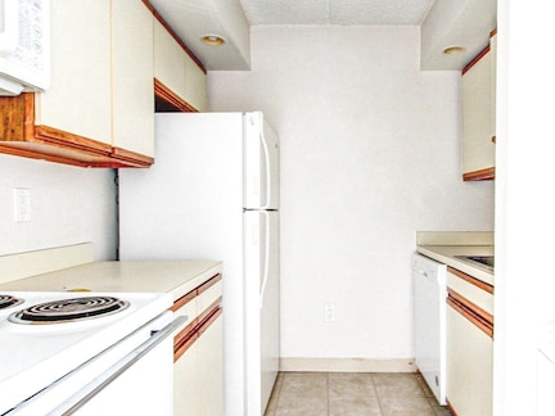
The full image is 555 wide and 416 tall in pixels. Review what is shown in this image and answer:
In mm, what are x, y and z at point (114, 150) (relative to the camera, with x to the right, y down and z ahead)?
(-613, -218, 1811)

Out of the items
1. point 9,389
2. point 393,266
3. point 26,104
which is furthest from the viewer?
point 393,266

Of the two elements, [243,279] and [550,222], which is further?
[243,279]

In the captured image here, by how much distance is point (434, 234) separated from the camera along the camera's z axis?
310cm

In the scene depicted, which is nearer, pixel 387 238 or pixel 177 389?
pixel 177 389

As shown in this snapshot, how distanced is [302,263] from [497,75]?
216 cm

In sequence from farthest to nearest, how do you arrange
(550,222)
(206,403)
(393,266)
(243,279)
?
(393,266) > (243,279) > (206,403) > (550,222)

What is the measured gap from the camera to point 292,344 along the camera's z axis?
3224 millimetres

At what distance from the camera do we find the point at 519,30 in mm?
1115

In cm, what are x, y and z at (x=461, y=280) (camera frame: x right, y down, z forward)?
(87, 34, 204)

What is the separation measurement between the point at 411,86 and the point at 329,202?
1.02m

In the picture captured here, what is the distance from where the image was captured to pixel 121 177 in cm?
240

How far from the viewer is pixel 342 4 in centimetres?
286

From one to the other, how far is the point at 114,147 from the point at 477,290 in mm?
1571

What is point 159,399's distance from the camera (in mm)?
1292

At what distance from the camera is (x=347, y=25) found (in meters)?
3.16

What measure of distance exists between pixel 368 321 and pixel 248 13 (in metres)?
2.28

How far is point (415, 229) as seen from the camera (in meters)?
3.14

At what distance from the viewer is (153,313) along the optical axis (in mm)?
1306

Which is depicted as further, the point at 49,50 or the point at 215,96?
the point at 215,96

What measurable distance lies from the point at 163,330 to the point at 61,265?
92cm

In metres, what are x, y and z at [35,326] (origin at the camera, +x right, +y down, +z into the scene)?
(-0.53, 0.27, 1.07)

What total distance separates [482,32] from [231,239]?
1831mm
